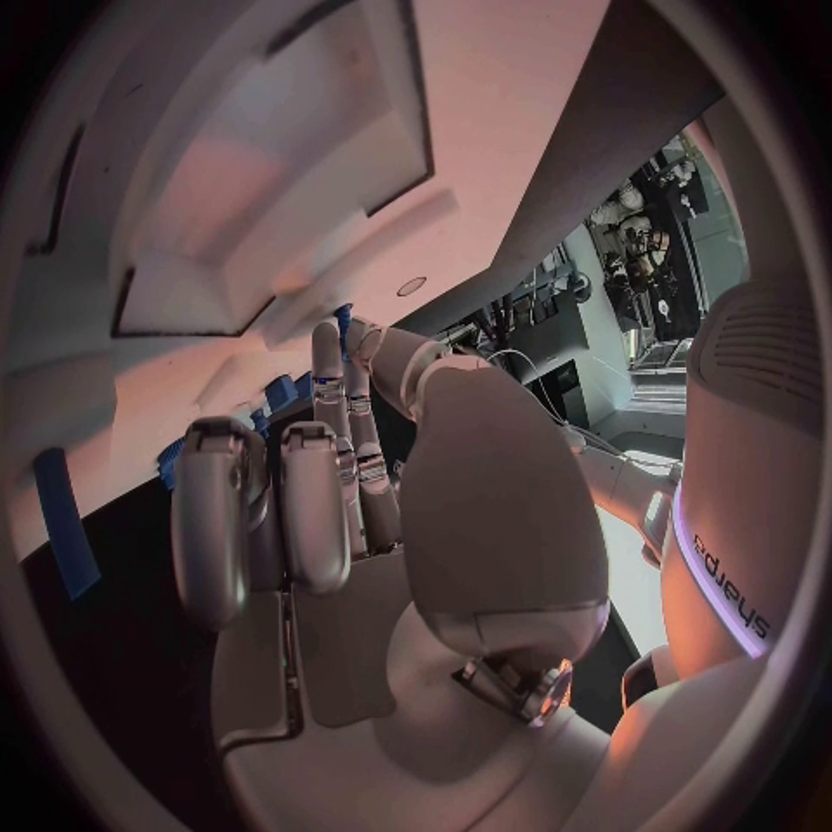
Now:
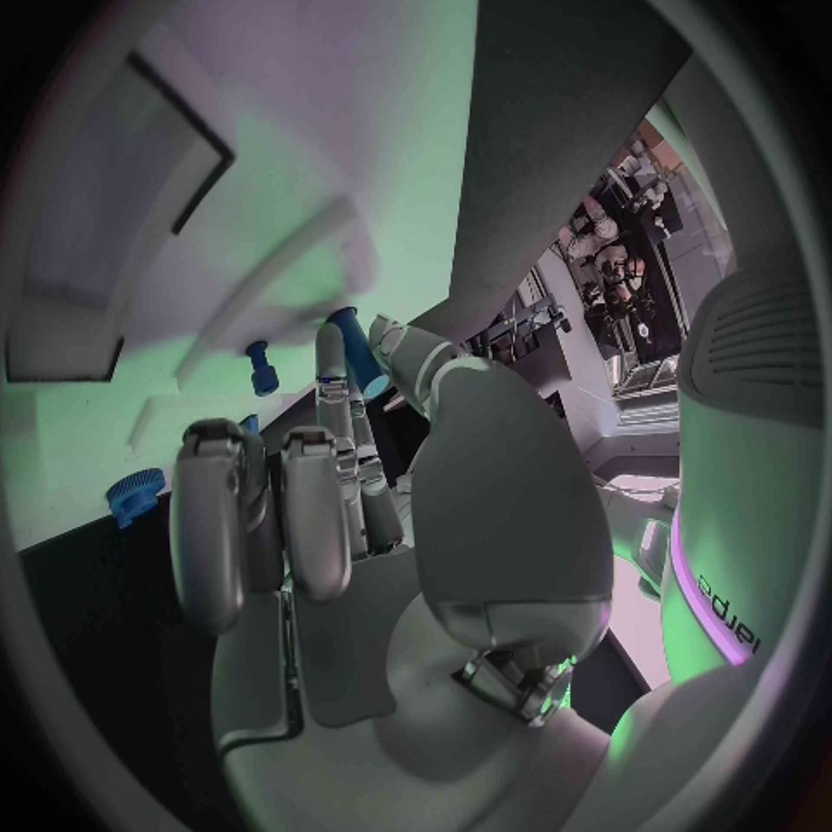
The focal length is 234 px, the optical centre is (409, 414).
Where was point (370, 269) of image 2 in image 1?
[447, 246]
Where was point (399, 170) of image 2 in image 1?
[491, 173]
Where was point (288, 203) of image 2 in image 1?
[408, 190]
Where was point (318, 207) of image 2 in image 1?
[427, 195]
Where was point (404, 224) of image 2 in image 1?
[480, 211]
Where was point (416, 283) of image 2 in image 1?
[471, 256]
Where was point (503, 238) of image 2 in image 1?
[544, 218]
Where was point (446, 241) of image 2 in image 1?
[504, 224]
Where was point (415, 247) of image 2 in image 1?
[481, 228]
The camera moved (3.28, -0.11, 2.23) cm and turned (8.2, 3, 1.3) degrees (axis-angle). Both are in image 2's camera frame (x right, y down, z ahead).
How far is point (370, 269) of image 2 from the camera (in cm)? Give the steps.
In image 1: (447, 246)
Lens distortion: too large to triangulate
Depth ≈ 10.7 cm
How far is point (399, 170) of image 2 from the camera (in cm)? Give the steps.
In image 1: (491, 173)
Lens distortion: too large to triangulate
Depth ≈ 6.7 cm
